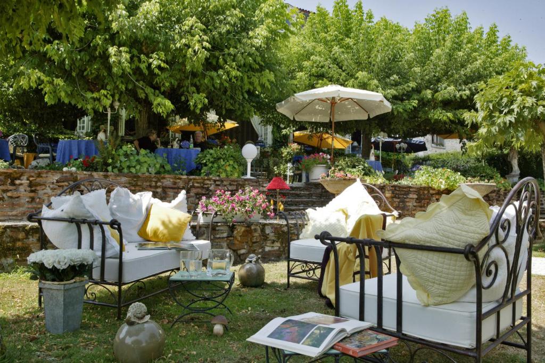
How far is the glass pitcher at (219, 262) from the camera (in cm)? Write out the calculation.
Endpoints: (219, 249), (219, 276)
Physical size ≈ 23.8 cm
Apparent size = 276 − 249 = 27 px
Focal length ≈ 430 px
Depth = focal length × physical size / apparent size = 430 × 23.8 / 27 = 379.0 cm
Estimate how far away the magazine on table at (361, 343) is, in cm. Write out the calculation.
Endpoints: (333, 348), (397, 339)
Physical size ≈ 30.1 cm
Apparent size = √((397 − 333)² + (348 − 339)²) = 65 px
Depth = focal length × physical size / apparent size = 430 × 30.1 / 65 = 199.1 cm
